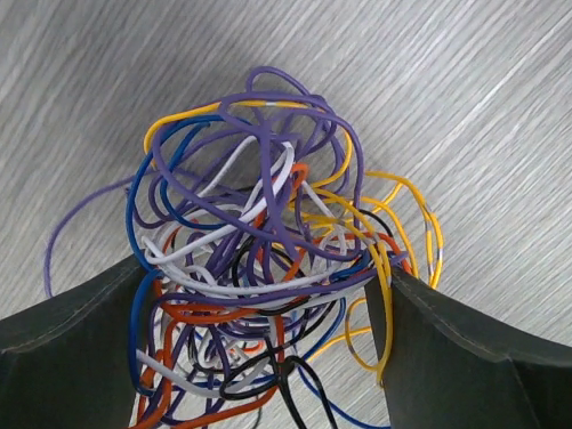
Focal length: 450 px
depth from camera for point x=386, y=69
15.7 cm

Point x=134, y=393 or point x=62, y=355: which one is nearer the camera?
point x=62, y=355

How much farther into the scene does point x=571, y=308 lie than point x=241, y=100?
6.7 cm

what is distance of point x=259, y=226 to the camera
12.8 cm

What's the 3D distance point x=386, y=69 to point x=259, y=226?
7.5 cm

